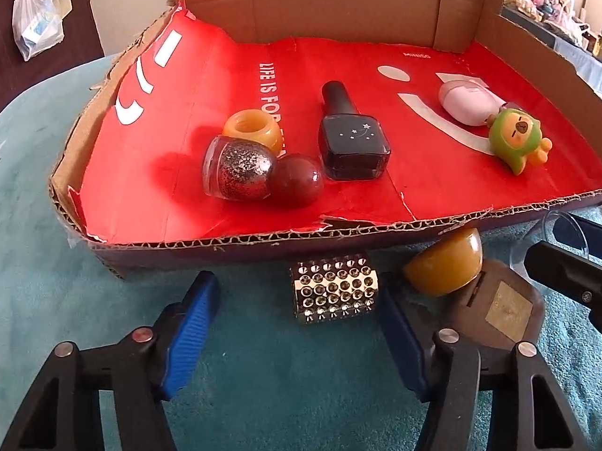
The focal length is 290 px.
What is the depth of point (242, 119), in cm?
16.1
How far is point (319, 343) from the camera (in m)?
0.105
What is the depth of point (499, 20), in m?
0.226
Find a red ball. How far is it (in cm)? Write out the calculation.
Location: (295, 183)
Edge pixels: (269, 180), (323, 180)
Apparent size = 323 − 269 = 54 px
Physical size ≈ 2.5 cm
Distance from the camera = focal length × physical size / apparent size = 290 × 2.5 / 54 = 13.4 cm
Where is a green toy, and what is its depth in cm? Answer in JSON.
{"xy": [517, 141], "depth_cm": 14.7}
